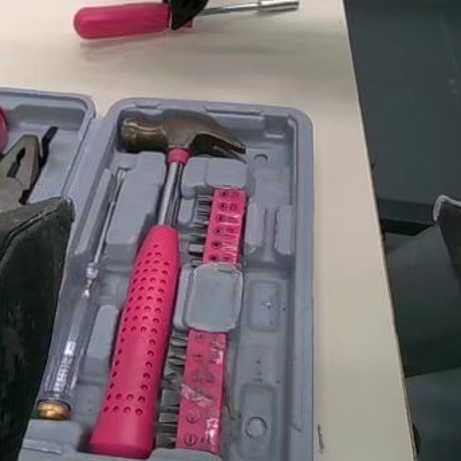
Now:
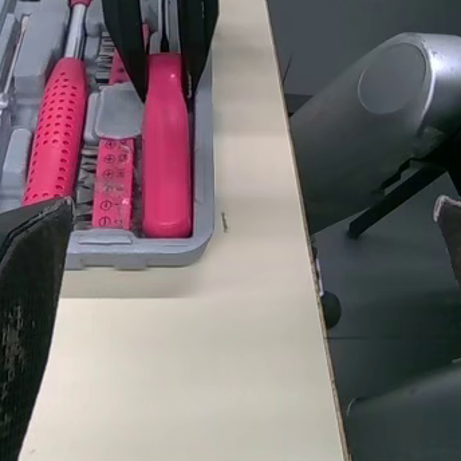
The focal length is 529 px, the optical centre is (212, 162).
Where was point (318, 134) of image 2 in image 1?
[414, 286]
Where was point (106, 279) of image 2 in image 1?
out of view
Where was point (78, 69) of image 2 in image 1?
[171, 240]
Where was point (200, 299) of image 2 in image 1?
out of view
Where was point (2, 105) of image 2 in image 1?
[91, 275]
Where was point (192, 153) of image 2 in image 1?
[288, 354]
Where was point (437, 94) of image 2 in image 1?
out of view
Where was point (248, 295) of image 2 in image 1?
out of view
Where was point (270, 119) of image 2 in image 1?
[374, 310]
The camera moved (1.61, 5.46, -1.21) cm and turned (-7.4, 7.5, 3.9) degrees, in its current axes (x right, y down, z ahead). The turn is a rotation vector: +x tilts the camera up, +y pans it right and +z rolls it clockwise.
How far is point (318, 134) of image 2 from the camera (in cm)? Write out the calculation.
Match in image 1: (414, 286)
Lens distortion: small
With the camera's turn undone = (414, 286) rotated by (7.4, -7.5, -3.9) degrees = (340, 201)
Shift in y = 201 - 134 = 67 px
Pixels from centre = 201 - 162 = 39 px
Depth = (focal length * move down - pixels from centre * move ahead) / shift = (529 * 5.46 - 39 * (-1.21)) / 67 = (2888.34 - (-47.19)) / 67 = 2935.53 / 67 = 43.8 cm
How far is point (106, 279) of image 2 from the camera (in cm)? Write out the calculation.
Match in image 1: out of view, so can't triangulate
Estimated depth: about 21.9 cm
